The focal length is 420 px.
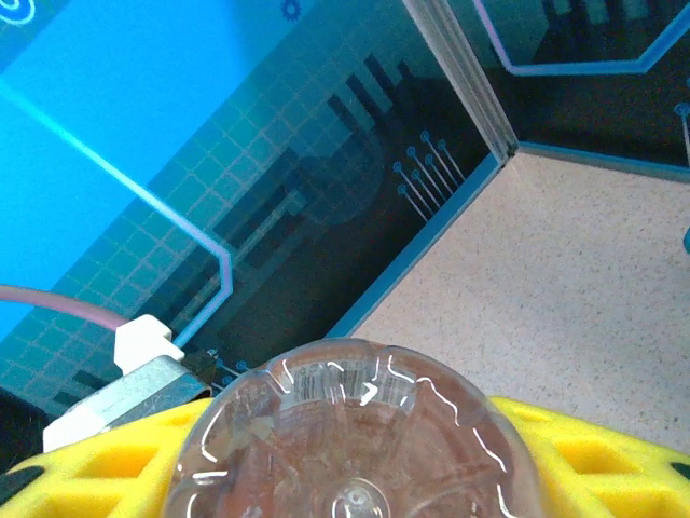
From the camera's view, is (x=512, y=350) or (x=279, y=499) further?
(x=512, y=350)

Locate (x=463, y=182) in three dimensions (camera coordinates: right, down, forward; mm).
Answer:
(226, -156, 817)

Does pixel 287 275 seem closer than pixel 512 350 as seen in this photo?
No

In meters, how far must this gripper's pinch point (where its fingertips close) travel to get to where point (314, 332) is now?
0.713

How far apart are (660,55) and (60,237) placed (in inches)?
30.12

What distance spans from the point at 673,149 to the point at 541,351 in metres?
0.320

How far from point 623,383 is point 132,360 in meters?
0.479

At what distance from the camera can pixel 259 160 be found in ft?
2.087

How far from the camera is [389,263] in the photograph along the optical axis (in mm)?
812

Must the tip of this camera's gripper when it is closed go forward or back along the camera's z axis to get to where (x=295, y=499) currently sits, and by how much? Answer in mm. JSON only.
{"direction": "back", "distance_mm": 29}

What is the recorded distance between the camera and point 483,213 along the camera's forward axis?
2.383 feet

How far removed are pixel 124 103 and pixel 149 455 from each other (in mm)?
581

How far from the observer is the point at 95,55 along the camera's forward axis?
0.506m

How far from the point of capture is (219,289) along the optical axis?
684 millimetres

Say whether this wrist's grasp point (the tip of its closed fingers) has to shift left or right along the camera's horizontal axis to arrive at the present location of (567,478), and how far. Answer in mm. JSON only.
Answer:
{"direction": "right", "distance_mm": 30}

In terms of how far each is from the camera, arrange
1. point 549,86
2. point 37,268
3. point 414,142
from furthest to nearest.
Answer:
point 414,142 → point 549,86 → point 37,268

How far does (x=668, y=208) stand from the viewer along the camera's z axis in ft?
1.723

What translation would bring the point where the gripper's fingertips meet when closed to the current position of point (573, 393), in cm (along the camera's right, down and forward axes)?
(25.2, 11.1, 37.6)

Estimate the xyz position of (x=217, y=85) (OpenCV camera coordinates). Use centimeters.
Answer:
(-17.7, -24.3, 57.6)

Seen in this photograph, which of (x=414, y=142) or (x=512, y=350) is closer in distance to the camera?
(x=512, y=350)

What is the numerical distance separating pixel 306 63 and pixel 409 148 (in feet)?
0.749

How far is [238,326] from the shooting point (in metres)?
0.723

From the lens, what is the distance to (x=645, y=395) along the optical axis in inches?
16.76

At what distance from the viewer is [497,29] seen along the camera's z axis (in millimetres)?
614

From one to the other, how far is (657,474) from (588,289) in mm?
536

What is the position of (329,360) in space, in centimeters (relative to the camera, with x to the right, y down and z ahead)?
(-0.3, 1.8, 8.0)

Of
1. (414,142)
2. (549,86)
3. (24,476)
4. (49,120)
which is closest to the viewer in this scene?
(24,476)
